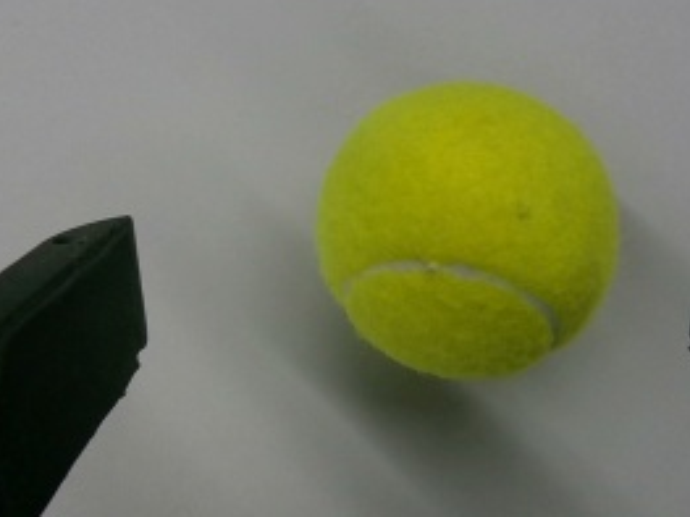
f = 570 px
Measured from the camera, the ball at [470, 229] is 9.9 cm away.
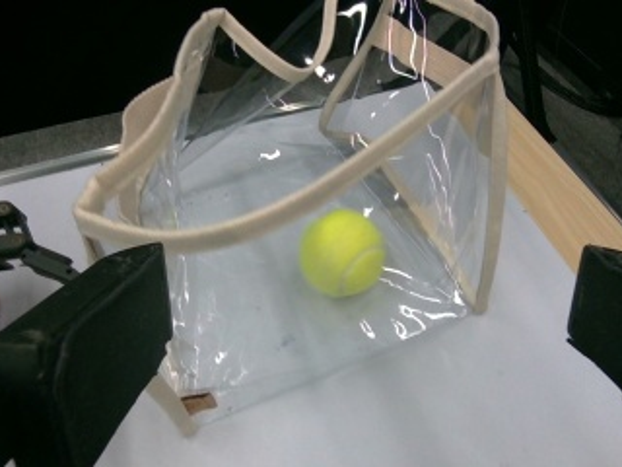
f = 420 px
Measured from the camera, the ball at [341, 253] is 33.2 cm away.
